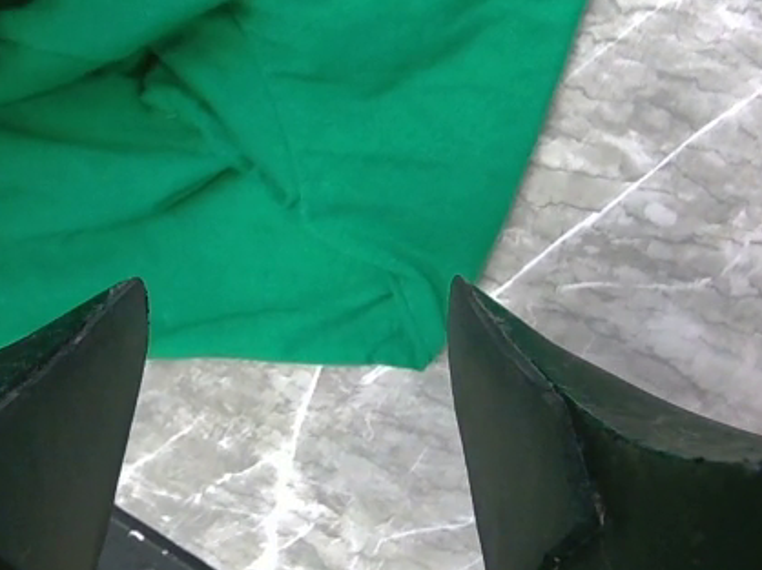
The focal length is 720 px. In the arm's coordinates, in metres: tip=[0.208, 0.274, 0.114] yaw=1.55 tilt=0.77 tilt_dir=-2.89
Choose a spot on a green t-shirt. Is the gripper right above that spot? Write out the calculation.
Green t-shirt: at (265, 97)
Going straight down, the gripper lands at: (374, 230)
Gap right in the image ≈ -0.035 m
Gap up in the image ≈ 0.043 m
Image right, in the arm's axes = (cos(yaw), sin(yaw)) = (cos(1.55), sin(1.55)) = (0.021, 1.000)
Image up, in the arm's axes = (-sin(yaw), cos(yaw)) = (-1.000, 0.021)
Move = gap right * image right + gap up * image up = -0.035 * (0.021, 1.000) + 0.043 * (-1.000, 0.021) = (-0.044, -0.034) m
New position = tip + move = (0.208, 0.274) + (-0.044, -0.034) = (0.164, 0.240) m
Distance to move = sqrt((-0.044)^2 + (-0.034)^2) = 0.056 m
Lined up (within 0.02 m)? 0.056 >= 0.02, so no
